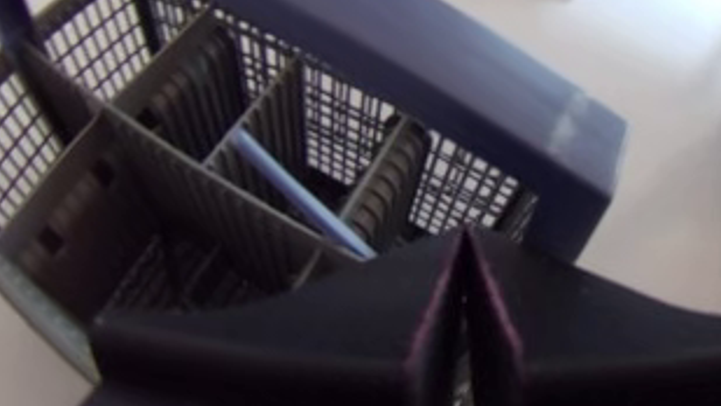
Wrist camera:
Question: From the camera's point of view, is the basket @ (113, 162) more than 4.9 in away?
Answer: yes

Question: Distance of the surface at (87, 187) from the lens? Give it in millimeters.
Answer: 212 mm

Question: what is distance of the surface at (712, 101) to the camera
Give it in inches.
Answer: 14 in

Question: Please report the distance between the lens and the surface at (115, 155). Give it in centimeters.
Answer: 22 cm

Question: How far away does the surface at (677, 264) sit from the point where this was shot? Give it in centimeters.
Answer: 28 cm

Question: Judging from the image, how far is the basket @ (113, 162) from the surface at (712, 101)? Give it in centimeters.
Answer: 42 cm

